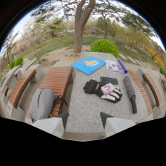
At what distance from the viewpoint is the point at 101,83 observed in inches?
17.05

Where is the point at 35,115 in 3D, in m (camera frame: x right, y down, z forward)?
(-0.530, 0.359, 0.512)

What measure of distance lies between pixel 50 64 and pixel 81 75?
2.197 m

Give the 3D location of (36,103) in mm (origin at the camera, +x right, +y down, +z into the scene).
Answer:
(-529, 228, 572)

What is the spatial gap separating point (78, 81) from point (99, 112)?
28.1 cm

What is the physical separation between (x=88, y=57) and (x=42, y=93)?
725 mm

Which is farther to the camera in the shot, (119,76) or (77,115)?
(119,76)

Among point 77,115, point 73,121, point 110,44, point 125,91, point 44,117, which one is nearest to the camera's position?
point 73,121

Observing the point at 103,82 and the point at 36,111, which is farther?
the point at 36,111

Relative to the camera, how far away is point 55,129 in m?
0.065

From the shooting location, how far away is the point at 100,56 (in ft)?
2.931

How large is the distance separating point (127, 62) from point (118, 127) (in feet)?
10.795

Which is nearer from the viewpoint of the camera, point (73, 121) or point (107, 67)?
point (73, 121)

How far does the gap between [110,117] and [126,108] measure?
324mm

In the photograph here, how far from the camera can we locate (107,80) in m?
0.489

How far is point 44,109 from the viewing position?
21.27 inches

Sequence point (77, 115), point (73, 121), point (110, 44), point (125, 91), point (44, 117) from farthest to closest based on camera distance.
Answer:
point (110, 44), point (44, 117), point (125, 91), point (77, 115), point (73, 121)

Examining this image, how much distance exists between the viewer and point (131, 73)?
1.191m

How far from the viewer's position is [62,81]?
102.1cm

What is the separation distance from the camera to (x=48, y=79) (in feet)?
3.537

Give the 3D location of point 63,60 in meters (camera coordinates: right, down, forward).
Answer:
(-0.791, -0.929, 2.410)

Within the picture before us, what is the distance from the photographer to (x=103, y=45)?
1.598 metres

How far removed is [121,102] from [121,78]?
0.872 ft
